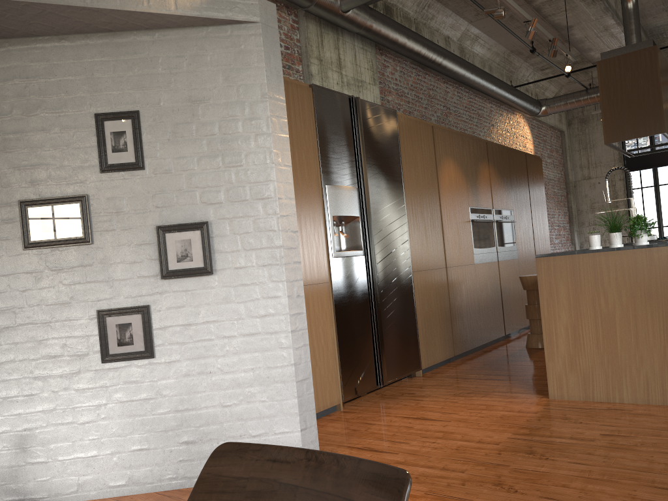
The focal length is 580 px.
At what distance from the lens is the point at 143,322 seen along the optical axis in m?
3.68

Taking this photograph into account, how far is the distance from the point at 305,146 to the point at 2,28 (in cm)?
247

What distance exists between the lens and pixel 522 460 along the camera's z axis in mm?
3620

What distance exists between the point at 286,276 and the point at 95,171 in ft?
4.54

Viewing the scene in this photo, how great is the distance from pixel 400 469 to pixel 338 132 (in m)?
4.56

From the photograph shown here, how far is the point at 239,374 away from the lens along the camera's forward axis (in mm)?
3740

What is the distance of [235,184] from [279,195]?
0.29m

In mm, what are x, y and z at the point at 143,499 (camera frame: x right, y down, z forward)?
(-1178, 1426, 3582)

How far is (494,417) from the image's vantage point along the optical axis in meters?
4.62

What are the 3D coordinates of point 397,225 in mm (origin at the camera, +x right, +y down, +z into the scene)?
(700, -482, 6365)

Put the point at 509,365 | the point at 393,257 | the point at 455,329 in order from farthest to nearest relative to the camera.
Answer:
1. the point at 455,329
2. the point at 509,365
3. the point at 393,257

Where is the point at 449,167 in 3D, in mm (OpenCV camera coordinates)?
(1519, -1336, 7587)

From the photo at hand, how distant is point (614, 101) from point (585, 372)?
3.84 meters

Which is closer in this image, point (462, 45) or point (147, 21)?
point (147, 21)

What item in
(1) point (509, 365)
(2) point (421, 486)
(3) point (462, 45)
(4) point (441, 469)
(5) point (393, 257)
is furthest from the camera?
(3) point (462, 45)

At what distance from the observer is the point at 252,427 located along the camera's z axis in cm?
374

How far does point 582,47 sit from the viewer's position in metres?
9.88

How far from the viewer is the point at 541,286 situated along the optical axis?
198 inches

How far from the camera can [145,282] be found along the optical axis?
12.1 ft

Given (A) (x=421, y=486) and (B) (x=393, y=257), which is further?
(B) (x=393, y=257)

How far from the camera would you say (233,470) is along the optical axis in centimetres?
174

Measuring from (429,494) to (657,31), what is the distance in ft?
37.3
